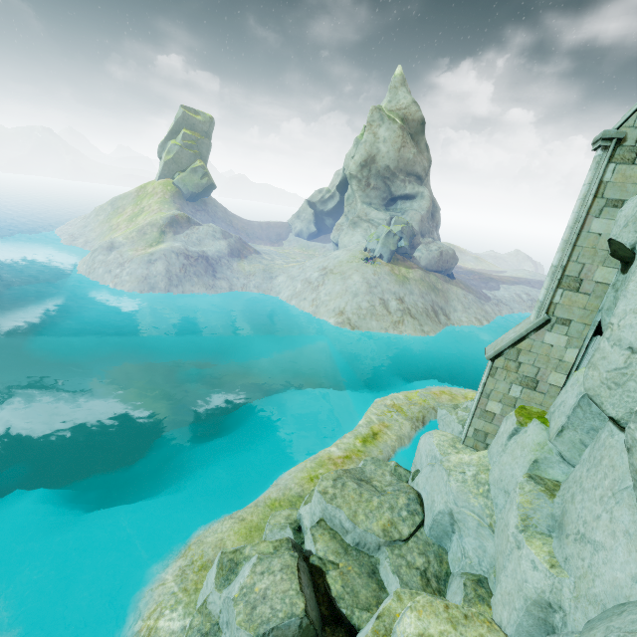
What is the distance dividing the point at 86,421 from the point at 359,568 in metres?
28.6

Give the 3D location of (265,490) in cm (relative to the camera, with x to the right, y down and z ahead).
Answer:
(-256, 825, 1530)

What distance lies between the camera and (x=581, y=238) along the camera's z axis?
866 centimetres

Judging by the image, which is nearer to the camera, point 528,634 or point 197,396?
point 528,634

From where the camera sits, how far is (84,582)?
11148 mm

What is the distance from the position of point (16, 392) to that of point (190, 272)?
812 inches

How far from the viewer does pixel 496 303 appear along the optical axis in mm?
51625

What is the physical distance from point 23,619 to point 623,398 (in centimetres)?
1711

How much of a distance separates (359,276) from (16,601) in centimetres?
3608

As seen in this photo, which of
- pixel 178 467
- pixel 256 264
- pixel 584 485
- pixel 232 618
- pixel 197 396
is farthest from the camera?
pixel 256 264

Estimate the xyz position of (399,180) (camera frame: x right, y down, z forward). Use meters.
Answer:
(12.64, -21.48, 49.62)

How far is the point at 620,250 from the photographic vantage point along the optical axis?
7281mm

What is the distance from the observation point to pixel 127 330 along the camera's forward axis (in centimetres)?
3416

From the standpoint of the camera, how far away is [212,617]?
25.5 feet

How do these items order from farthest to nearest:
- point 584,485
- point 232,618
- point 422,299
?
1. point 422,299
2. point 232,618
3. point 584,485

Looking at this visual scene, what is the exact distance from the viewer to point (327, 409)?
22906 mm

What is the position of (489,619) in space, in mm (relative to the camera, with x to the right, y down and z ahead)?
(2805, 4948, 5234)

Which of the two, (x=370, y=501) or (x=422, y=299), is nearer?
(x=370, y=501)

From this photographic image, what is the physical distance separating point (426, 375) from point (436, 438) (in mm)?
24358

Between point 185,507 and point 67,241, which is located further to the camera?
point 67,241

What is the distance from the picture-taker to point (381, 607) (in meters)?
6.35

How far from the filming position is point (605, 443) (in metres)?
5.44

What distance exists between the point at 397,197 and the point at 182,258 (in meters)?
33.5
